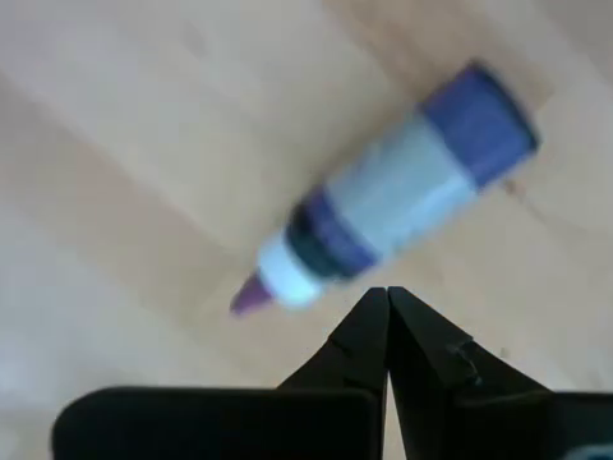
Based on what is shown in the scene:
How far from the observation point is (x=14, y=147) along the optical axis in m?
0.172

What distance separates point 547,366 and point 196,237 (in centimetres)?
16.2

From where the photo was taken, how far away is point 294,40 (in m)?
0.143

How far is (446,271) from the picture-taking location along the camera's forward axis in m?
0.164

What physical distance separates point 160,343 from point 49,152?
0.304ft

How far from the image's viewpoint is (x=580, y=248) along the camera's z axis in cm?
15.2

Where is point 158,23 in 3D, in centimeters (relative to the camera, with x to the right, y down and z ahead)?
(-5.0, -7.1, 14.7)

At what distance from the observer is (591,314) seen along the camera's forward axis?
0.528ft

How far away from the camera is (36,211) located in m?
0.181

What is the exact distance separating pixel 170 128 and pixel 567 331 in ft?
0.595

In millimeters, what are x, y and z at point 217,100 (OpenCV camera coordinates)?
(-32, -47, 154)

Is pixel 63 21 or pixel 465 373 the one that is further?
pixel 63 21

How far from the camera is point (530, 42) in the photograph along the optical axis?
0.131m

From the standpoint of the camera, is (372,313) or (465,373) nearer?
(465,373)

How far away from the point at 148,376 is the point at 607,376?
0.213 meters

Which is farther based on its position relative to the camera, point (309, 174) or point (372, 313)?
point (309, 174)

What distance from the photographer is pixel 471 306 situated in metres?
0.168

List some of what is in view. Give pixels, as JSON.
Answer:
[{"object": "small bottle", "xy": [379, 203]}]
